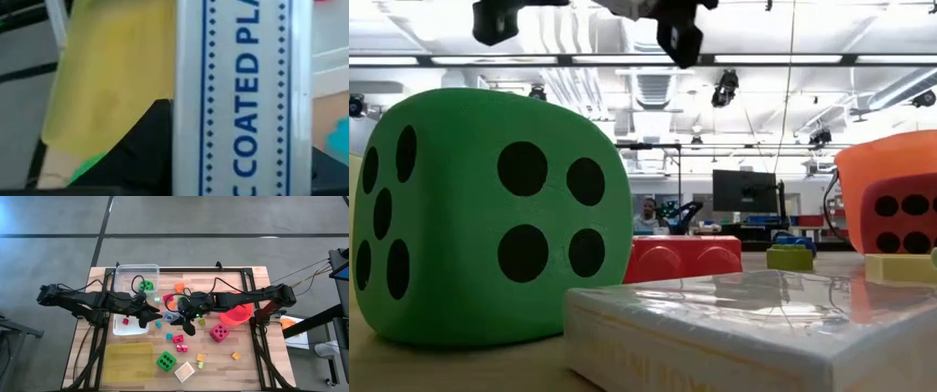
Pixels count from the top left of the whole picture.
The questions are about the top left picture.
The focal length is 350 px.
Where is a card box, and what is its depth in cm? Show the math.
Location: (243, 51)
Edges: (175, 60), (310, 61)
Size in the image = √((310 − 175)² + (61 − 60)²) = 135 px
Real size ≈ 2.2 cm
Distance = focal length × real size ÷ size in the image = 350 × 2.2 ÷ 135 = 5.7 cm
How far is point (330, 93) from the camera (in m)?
0.344
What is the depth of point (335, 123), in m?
0.331
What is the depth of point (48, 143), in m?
0.370
